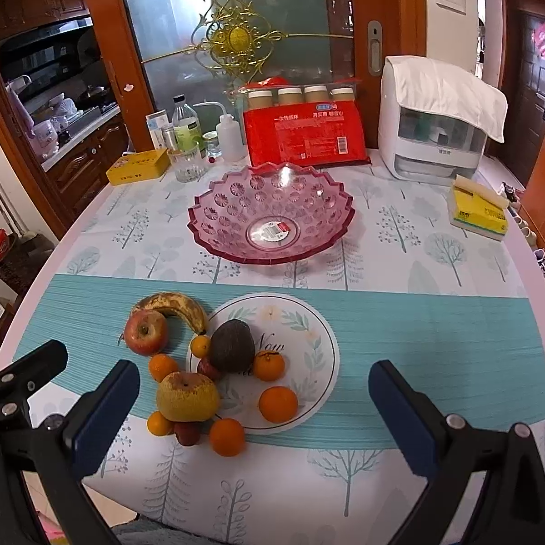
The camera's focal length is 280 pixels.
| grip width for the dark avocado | 5 cm |
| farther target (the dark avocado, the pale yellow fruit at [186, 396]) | the dark avocado |
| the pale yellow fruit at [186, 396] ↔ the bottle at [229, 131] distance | 63 cm |
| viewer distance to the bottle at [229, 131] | 64 cm |
